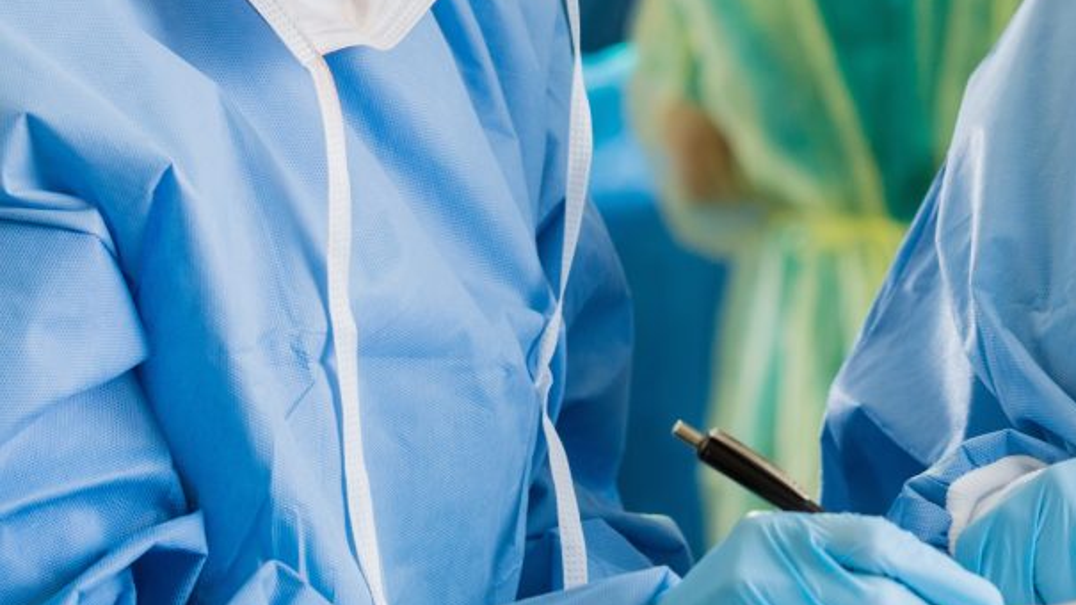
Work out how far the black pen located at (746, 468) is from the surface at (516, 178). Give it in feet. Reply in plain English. The distance separating the black pen located at (746, 468) and the surface at (516, 178) is roughly 0.9 feet.
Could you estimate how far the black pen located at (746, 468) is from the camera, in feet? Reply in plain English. The black pen located at (746, 468) appears at a camera distance of 5.3 feet.
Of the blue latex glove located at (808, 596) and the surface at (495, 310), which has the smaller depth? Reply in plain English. Looking at the blue latex glove located at (808, 596) and the surface at (495, 310), what sits nearer the lens is the blue latex glove located at (808, 596).
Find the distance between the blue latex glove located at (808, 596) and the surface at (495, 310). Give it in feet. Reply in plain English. Going straight from the blue latex glove located at (808, 596) to the surface at (495, 310) covers 1.0 feet.
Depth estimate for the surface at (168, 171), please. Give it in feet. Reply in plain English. The surface at (168, 171) lies at roughly 5.4 feet from the camera.
